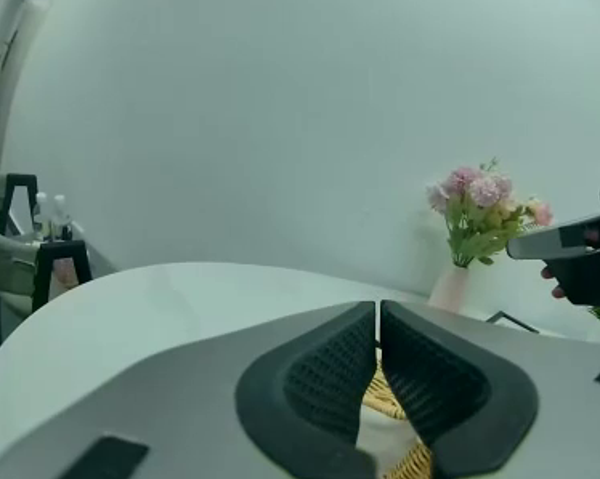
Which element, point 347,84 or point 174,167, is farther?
point 174,167

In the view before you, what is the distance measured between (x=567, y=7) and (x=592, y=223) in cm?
86.1

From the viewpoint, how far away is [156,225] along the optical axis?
0.72 metres

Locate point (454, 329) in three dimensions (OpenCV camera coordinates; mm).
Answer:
(53, 35, 75)

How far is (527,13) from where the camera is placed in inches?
10.84

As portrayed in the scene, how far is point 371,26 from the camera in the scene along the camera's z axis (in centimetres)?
43.1

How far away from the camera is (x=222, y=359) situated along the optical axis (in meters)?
0.07

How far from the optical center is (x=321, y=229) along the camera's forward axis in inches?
22.59

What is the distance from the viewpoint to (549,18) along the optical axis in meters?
0.25

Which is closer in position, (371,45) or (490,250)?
(490,250)

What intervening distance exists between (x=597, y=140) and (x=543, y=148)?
22.1 centimetres

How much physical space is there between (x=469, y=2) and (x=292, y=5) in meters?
0.49

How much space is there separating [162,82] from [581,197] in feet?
4.12

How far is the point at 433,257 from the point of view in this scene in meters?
0.51

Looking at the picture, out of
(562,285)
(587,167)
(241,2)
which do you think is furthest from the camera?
(241,2)

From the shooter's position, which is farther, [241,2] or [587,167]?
[241,2]

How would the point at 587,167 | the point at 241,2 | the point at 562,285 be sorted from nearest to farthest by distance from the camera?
1. the point at 562,285
2. the point at 587,167
3. the point at 241,2

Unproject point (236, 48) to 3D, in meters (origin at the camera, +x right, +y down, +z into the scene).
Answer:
(-0.205, -0.491, 0.547)

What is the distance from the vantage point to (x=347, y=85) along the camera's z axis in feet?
1.59

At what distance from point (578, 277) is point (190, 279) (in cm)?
48.2

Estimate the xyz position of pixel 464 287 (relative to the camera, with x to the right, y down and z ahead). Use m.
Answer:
(0.289, 0.102, 0.379)

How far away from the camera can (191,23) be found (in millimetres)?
575

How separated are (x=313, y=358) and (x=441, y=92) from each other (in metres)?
0.59
